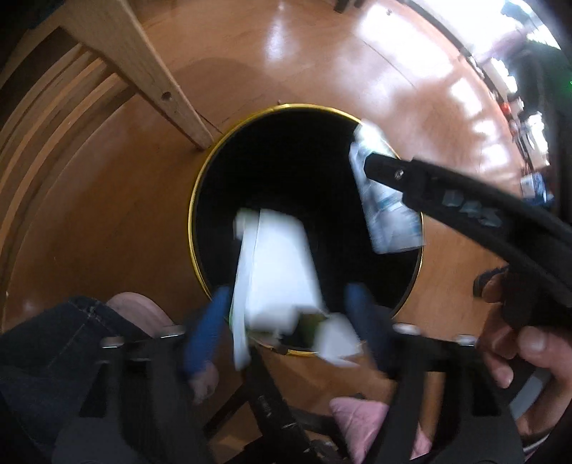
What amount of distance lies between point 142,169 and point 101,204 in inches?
4.87

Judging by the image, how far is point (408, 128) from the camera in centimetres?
59.7

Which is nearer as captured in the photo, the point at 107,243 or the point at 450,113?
the point at 107,243

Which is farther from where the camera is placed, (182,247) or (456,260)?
(456,260)

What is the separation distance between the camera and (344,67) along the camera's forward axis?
56.2cm

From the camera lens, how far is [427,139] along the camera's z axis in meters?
0.623

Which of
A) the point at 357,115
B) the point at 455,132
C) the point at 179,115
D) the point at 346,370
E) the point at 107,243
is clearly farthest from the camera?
the point at 455,132

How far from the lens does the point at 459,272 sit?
587 millimetres

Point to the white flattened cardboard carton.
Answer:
(278,272)

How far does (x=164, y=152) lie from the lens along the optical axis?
15.44 inches

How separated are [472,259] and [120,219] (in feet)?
3.626

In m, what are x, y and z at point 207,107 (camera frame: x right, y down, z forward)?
(-0.182, -0.284, 0.423)

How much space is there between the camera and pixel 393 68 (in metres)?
0.650

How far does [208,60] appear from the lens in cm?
43.7

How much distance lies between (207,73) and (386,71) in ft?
2.188

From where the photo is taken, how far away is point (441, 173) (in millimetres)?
83

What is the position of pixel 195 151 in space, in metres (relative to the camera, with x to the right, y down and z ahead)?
(-0.190, -0.167, 0.410)

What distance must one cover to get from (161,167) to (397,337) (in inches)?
18.58
